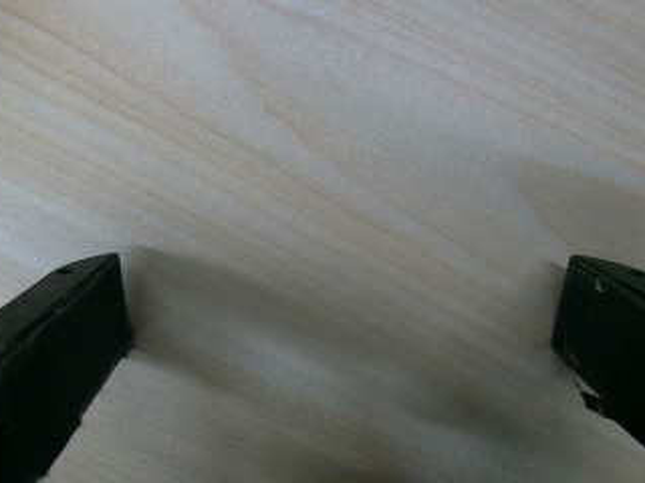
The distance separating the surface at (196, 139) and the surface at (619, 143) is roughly 3.6 inches.
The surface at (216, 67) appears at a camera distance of 3.6 inches.
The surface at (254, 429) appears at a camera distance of 3.9 inches.
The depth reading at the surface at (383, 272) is 3.8 inches.
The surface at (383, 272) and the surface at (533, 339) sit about 1.4 inches from each other.
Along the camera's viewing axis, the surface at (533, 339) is 3.9 inches out.
